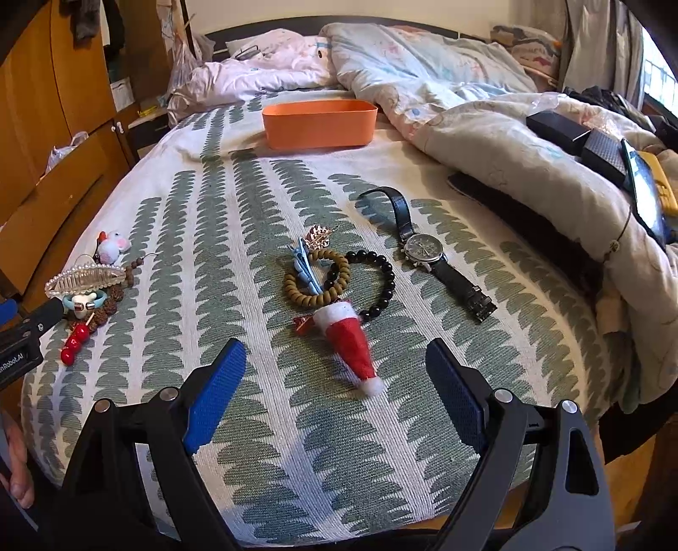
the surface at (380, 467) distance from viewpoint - 13.0 centimetres.
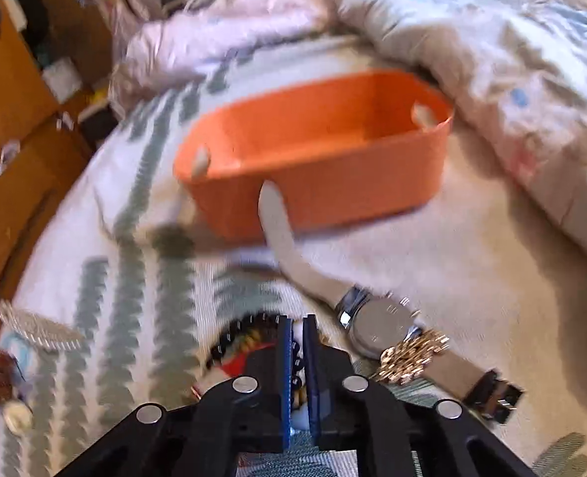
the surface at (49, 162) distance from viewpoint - 105.7 centimetres.
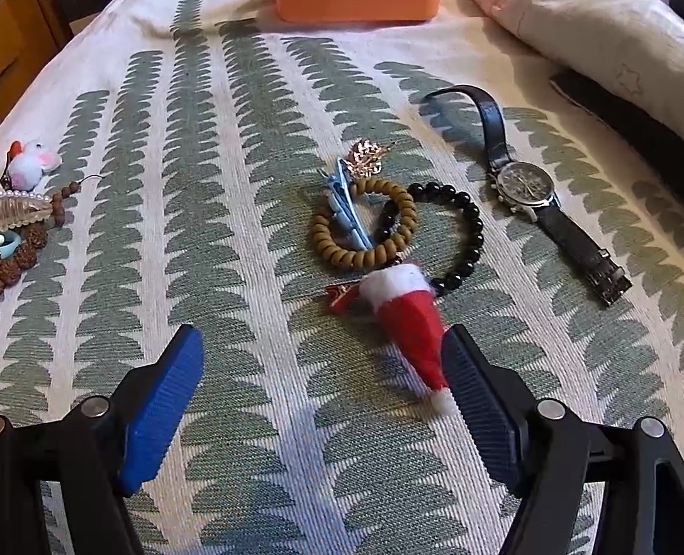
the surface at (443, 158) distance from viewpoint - 22.8 centimetres.
